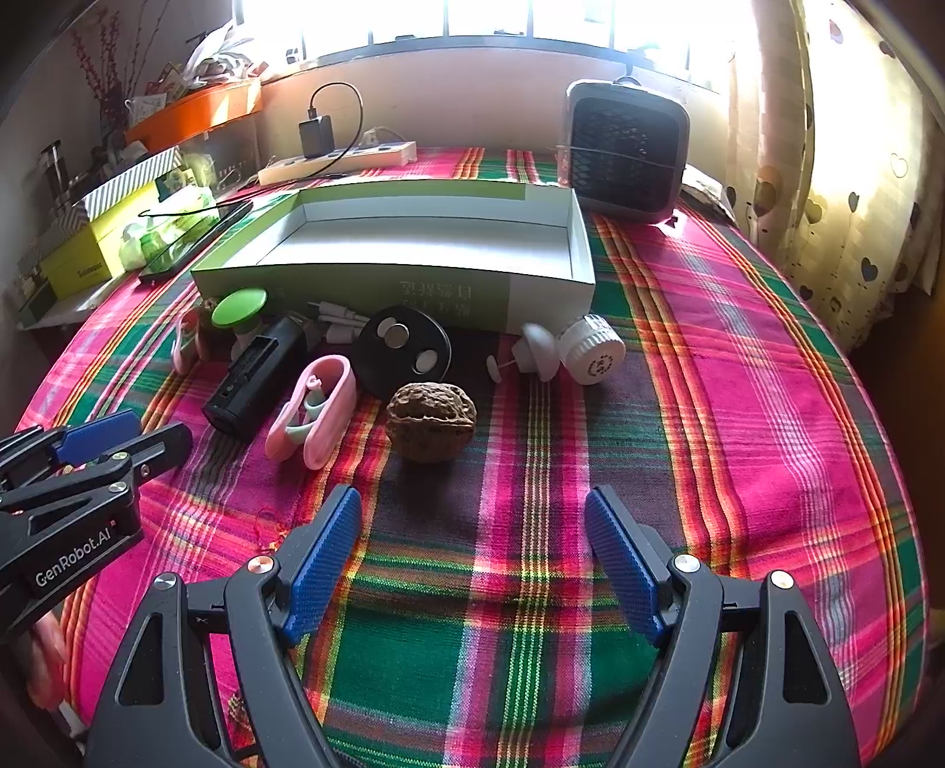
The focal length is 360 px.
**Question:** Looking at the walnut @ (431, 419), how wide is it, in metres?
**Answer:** 0.030

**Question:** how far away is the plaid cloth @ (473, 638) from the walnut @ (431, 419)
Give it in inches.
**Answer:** 2.8

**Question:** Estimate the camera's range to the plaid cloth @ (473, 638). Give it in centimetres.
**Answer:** 9.1

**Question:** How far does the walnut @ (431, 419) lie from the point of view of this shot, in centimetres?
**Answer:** 11.5

